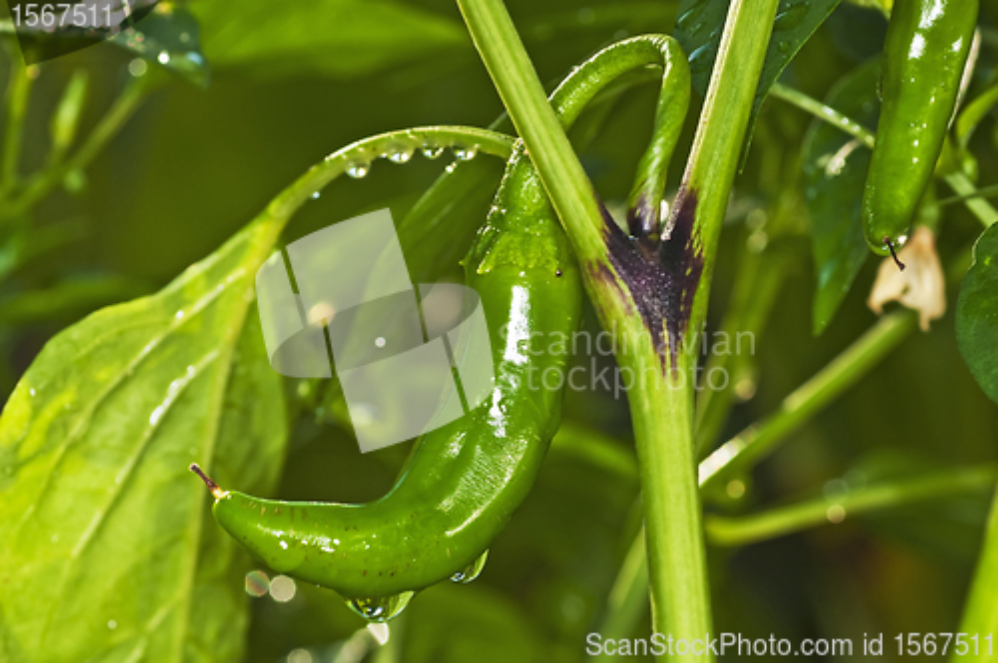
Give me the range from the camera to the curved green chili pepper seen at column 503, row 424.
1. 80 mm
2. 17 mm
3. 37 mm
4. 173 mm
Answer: 4. 173 mm
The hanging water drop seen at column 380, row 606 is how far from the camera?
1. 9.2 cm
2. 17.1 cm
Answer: 2. 17.1 cm
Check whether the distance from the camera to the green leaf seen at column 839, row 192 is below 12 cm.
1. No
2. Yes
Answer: 1. No
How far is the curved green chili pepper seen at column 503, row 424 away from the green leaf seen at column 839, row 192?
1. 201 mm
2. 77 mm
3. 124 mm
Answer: 2. 77 mm
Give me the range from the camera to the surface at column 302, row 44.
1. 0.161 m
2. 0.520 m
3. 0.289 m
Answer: 3. 0.289 m
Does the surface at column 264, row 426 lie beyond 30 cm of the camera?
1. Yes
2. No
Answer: 2. No
